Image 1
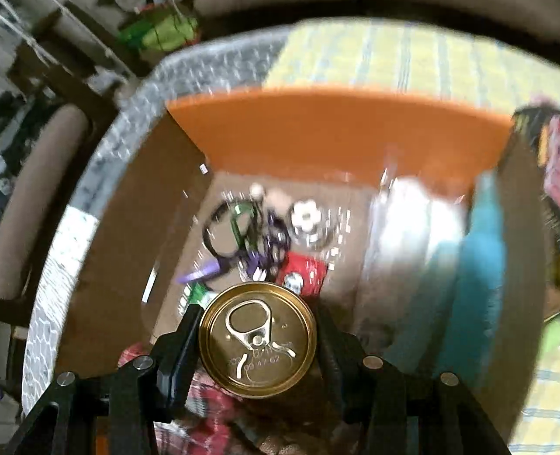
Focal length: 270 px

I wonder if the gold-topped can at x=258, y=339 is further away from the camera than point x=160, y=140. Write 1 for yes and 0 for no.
0

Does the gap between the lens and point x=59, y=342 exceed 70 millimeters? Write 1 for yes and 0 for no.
1

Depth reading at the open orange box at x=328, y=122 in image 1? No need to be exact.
Close to 148 millimeters.

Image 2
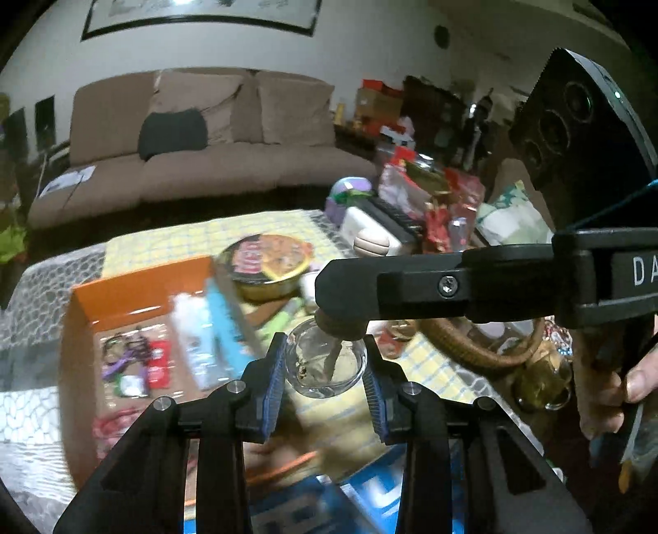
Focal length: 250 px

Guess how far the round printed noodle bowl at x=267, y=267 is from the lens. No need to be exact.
The camera is 401 millimeters from the round printed noodle bowl at x=267, y=267.

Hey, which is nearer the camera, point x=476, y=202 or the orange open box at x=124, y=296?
That would be the orange open box at x=124, y=296.

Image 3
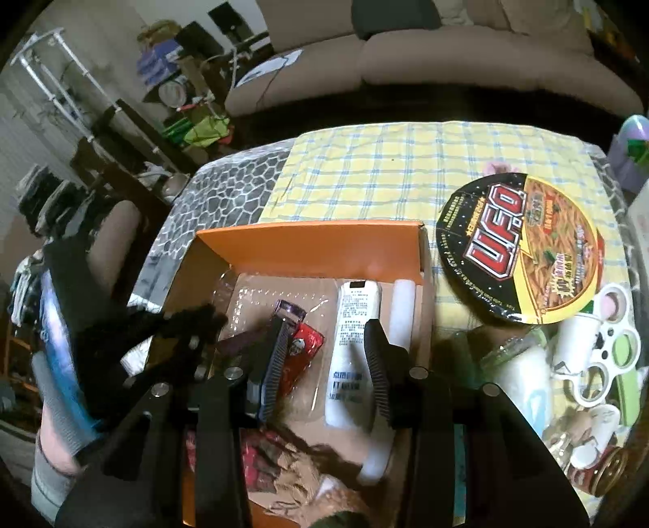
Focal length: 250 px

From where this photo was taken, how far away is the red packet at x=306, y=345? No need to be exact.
I'd say 241 millimeters.

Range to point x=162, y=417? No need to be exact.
I'd say 52 millimeters.

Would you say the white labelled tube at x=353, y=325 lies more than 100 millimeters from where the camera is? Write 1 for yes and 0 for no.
1

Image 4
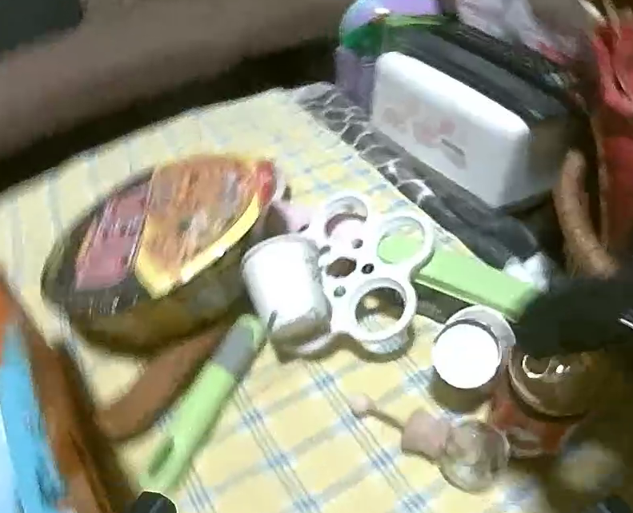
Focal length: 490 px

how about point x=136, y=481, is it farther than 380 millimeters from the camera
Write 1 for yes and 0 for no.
0

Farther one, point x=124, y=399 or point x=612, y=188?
Point x=612, y=188 is farther.

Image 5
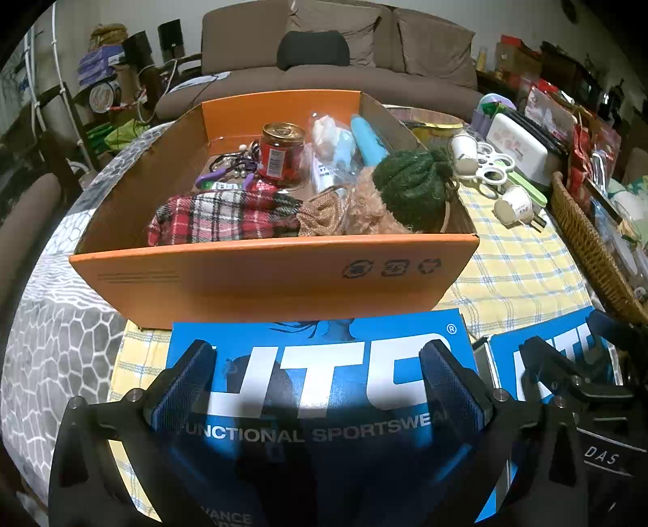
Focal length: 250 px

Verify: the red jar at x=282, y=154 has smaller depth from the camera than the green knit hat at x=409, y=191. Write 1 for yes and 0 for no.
0

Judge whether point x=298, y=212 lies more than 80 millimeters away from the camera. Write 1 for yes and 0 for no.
1

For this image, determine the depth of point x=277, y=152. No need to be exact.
I'd estimate 239 millimeters.

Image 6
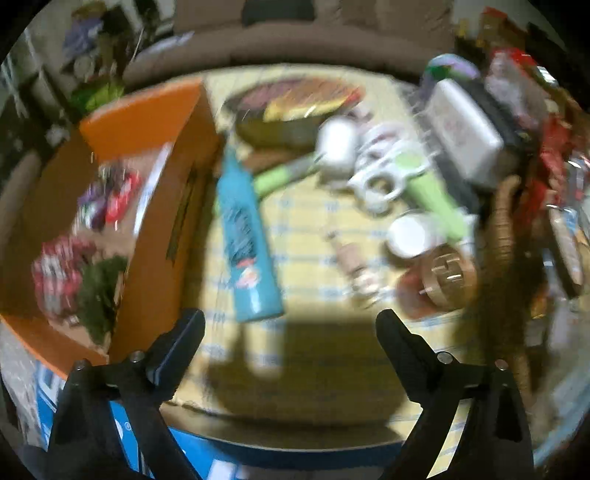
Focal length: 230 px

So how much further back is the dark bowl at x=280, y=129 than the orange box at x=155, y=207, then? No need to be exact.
73 millimeters.

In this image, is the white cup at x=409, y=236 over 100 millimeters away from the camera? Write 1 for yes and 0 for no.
1

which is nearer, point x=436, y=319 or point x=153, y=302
I'd say point x=153, y=302.

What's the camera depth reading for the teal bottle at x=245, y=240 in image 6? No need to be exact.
182 millimeters.

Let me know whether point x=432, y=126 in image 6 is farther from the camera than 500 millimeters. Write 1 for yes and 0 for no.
0

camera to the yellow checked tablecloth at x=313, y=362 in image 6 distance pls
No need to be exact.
I'd estimate 166 millimeters.

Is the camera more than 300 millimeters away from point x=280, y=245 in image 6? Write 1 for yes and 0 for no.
0

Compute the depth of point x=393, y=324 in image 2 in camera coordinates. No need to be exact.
About 364 millimeters from the camera.

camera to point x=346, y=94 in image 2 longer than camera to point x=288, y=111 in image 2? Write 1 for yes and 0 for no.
1

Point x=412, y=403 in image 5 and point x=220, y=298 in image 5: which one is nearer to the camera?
Point x=412, y=403 in image 5 is closer to the camera.

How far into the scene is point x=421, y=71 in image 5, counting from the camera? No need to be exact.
Point x=421, y=71 in image 5 sits about 1057 millimeters away.

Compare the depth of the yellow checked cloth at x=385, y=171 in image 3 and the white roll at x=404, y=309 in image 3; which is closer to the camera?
The white roll, by the look of it.

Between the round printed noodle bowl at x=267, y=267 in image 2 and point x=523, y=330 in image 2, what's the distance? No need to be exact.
About 474 millimeters apart.

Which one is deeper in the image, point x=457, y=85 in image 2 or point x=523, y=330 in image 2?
Looks like point x=457, y=85 in image 2.

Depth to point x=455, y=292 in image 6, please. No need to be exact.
Its depth is about 131 millimeters.

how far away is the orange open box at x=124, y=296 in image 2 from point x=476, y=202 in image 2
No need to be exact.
Approximately 812 millimeters.

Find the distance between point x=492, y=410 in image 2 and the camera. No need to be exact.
The camera is 65 millimeters from point x=492, y=410 in image 2.

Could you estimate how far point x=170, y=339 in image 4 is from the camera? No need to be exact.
Approximately 288 millimeters.

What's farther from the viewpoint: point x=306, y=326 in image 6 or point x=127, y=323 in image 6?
That's point x=306, y=326 in image 6.

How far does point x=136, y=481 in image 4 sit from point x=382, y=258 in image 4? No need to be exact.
Roughly 194 millimeters.

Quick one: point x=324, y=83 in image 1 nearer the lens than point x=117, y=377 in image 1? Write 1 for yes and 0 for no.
0

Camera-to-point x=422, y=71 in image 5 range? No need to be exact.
It's 1058 millimeters away.

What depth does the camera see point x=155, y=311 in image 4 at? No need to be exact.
The camera is 257 millimeters from point x=155, y=311 in image 4.

